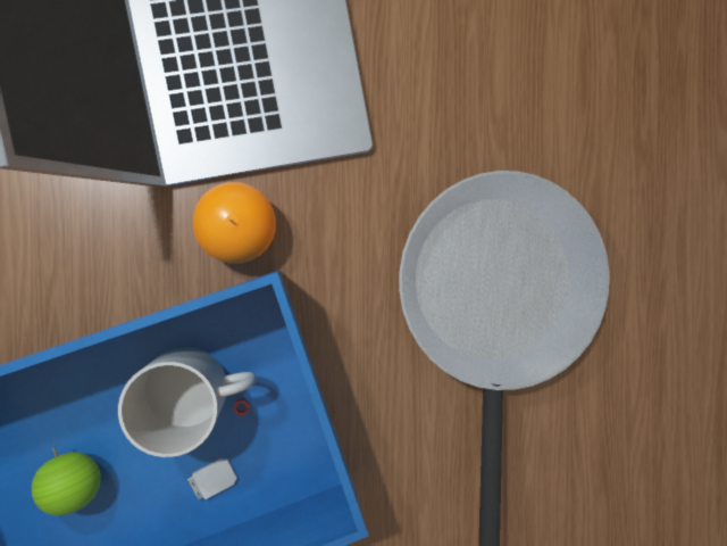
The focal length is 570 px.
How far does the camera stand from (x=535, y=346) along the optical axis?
66.7 cm

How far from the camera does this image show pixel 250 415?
0.63m

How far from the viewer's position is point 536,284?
667 mm

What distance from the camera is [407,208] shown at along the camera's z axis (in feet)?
2.13

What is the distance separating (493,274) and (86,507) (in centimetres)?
51.6

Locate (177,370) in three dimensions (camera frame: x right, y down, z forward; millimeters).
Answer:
(-201, 105, 613)

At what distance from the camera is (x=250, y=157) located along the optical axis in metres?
0.61

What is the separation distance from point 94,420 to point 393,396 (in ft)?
1.07

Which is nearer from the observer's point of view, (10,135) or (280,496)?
(10,135)

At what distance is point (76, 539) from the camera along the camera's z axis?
60.8 cm

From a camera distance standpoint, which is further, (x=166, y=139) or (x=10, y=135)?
(x=166, y=139)

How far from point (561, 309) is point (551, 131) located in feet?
0.69

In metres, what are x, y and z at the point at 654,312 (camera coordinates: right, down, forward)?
(0.356, 0.048, 0.692)

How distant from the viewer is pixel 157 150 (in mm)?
596

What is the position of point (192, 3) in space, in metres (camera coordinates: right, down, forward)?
(-0.181, -0.285, 0.600)

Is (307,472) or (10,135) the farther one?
(307,472)

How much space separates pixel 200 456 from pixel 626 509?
513 mm

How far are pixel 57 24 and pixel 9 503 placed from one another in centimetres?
48.2

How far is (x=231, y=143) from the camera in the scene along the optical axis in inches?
24.01

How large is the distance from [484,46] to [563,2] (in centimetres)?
11.1

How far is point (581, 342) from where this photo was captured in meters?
0.64
